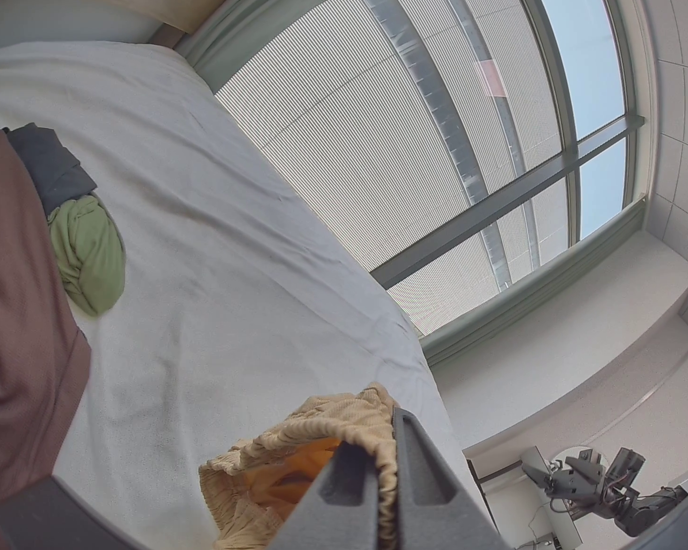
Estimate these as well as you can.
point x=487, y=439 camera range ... 1469 mm
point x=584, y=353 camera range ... 1304 mm
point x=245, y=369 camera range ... 345 mm
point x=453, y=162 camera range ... 1238 mm
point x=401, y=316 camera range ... 1493 mm
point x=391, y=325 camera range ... 1170 mm
